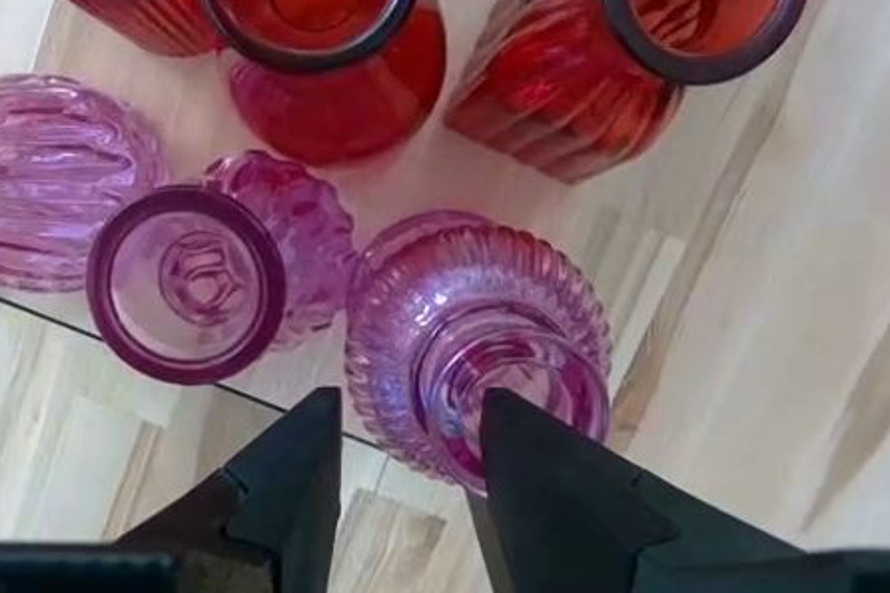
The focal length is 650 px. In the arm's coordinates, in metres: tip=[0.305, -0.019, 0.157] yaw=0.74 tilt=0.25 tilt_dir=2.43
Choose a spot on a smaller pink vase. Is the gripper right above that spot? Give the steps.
Smaller pink vase: at (198, 282)
Going straight down, the gripper lands at: (420, 414)
Offset right in the picture ≈ -0.041 m
Offset up in the picture ≈ 0.022 m
Picture right, in the arm's axes = (cos(yaw), sin(yaw)) = (cos(0.74), sin(0.74)) = (0.738, 0.674)
Picture up, in the arm's axes = (-sin(yaw), cos(yaw)) = (-0.674, 0.738)
Move = offset right · picture right + offset up · picture up = -0.041 · (0.738, 0.674) + 0.022 · (-0.674, 0.738) = (-0.045, -0.011) m
Goal = tip + move = (0.305, -0.019) + (-0.045, -0.011) = (0.260, -0.030) m
Distance to move = √((-0.045)² + (-0.011)²) = 0.046 m
Lined up (within 0.02 m)? 0.046 ≥ 0.02, so no
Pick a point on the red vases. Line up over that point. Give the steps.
Red vases: at (316, 30)
Going straight down, the gripper lands at: (420, 414)
Offset right in the picture ≈ -0.019 m
Offset up in the picture ≈ 0.071 m
Picture right, in the arm's axes = (cos(yaw), sin(yaw)) = (cos(0.74), sin(0.74)) = (0.738, 0.674)
Picture up, in the arm's axes = (-sin(yaw), cos(yaw)) = (-0.674, 0.738)
Move = offset right · picture right + offset up · picture up = -0.019 · (0.738, 0.674) + 0.071 · (-0.674, 0.738) = (-0.062, 0.040) m
Goal = tip + move = (0.305, -0.019) + (-0.062, 0.040) = (0.243, 0.021) m
Distance to move = √((-0.062)² + 0.040²) = 0.074 m
Lined up to begin with (within 0.02 m)? 0.074 ≥ 0.02, so no
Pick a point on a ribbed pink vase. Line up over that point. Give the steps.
Ribbed pink vase: at (477, 340)
Going straight down, the gripper lands at: (420, 414)
Offset right in the picture ≈ 0.010 m
Offset up in the picture ≈ 0.012 m
Picture right, in the arm's axes = (cos(yaw), sin(yaw)) = (cos(0.74), sin(0.74)) = (0.738, 0.674)
Picture up, in the arm's axes = (-sin(yaw), cos(yaw)) = (-0.674, 0.738)
Move = offset right · picture right + offset up · picture up = 0.010 · (0.738, 0.674) + 0.012 · (-0.674, 0.738) = (-0.001, 0.016) m
Goal = tip + move = (0.305, -0.019) + (-0.001, 0.016) = (0.304, -0.003) m
Distance to move = √((-0.001)² + 0.016²) = 0.016 m
Lined up to begin with (within 0.02 m)? 0.016 < 0.02, so yes
